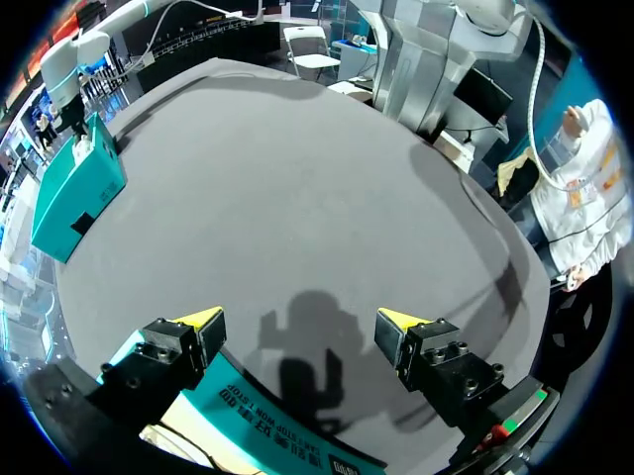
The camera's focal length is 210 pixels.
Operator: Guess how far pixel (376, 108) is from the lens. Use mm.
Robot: The camera is 786 mm from pixel (376, 108).
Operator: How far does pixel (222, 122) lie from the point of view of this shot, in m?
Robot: Its depth is about 0.428 m.
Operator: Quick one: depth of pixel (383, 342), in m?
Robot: Estimated at 0.094 m.
